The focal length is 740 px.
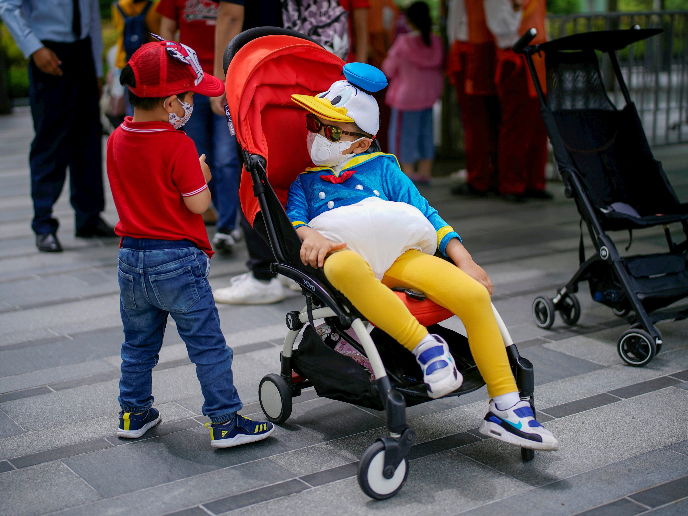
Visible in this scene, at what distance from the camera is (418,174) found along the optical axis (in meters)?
8.35

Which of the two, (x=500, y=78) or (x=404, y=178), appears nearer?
(x=404, y=178)

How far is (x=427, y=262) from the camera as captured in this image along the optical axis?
106 inches

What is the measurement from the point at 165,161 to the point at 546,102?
89.1 inches

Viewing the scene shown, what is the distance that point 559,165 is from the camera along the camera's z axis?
386 cm

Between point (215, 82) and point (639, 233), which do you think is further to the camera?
point (639, 233)

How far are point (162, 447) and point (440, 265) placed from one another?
4.04 ft

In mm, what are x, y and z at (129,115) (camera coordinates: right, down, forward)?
(-1758, -1171, 6089)

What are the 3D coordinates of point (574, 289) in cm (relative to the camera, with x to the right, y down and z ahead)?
(122, 16, 394)

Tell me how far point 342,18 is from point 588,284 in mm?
2117

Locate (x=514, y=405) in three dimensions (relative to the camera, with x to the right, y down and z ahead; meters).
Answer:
(0.58, 0.50, 2.51)

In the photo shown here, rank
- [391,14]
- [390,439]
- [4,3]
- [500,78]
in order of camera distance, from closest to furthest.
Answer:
[390,439]
[4,3]
[500,78]
[391,14]

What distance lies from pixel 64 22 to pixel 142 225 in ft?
11.7

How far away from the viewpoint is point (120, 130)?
262 centimetres

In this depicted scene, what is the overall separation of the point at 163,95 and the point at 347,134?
70 centimetres

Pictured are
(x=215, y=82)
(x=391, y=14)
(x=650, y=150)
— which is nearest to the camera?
(x=215, y=82)

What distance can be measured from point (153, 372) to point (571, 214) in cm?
454

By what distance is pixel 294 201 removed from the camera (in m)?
2.89

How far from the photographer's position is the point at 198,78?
8.67 feet

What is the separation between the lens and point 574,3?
21.9 m

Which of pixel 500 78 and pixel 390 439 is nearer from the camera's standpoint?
pixel 390 439

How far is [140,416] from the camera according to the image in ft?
9.30

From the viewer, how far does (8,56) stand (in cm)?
2173
